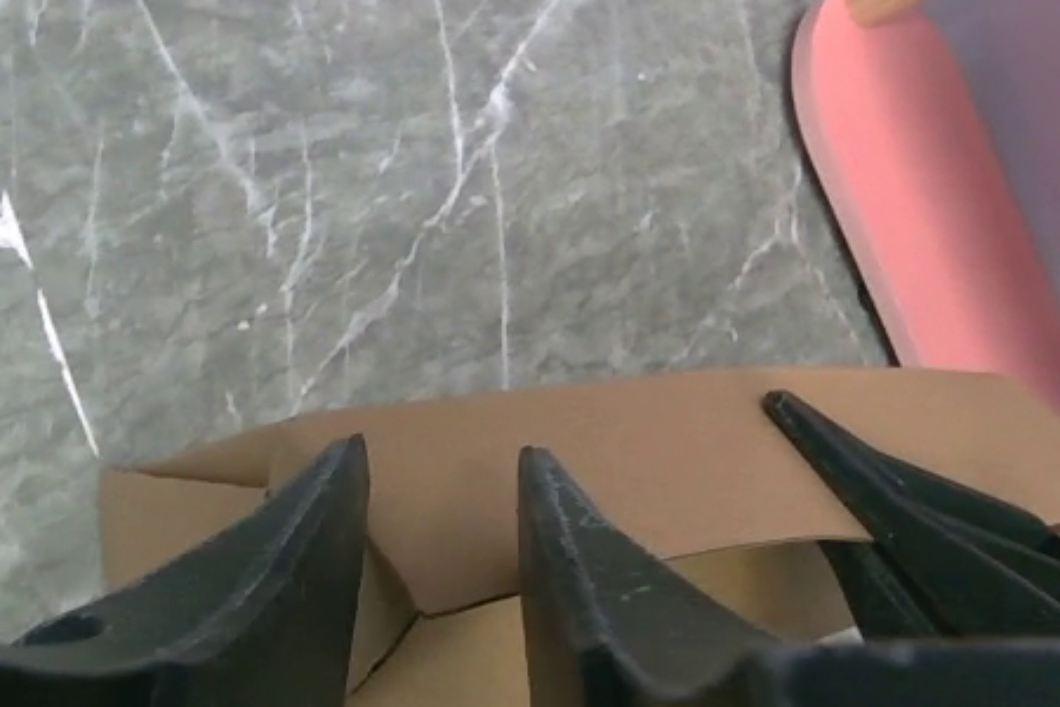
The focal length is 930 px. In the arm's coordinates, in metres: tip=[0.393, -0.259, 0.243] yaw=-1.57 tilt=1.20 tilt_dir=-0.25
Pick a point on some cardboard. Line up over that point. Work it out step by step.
Cardboard: at (677, 453)
Spot straight below the gripper: (398, 470)
Error right in the picture ~ 0.070 m
Error up in the picture ~ 0.009 m
Picture right, in the arm's axes = (cos(yaw), sin(yaw)) = (cos(-1.57), sin(-1.57)) = (0.001, -1.000)
Picture up, in the arm's axes = (-sin(yaw), cos(yaw)) = (1.000, 0.001)
Move = error right * picture right + error up * picture up = 0.070 * (0.001, -1.000) + 0.009 * (1.000, 0.001) = (0.009, -0.070) m
New position = tip + move = (0.393, -0.259) + (0.009, -0.070) = (0.402, -0.329) m
Length of the move = sqrt(0.009**2 + (-0.070)**2) = 0.071 m
Lined up to begin with (within 0.02 m)? 0.071 >= 0.02, so no
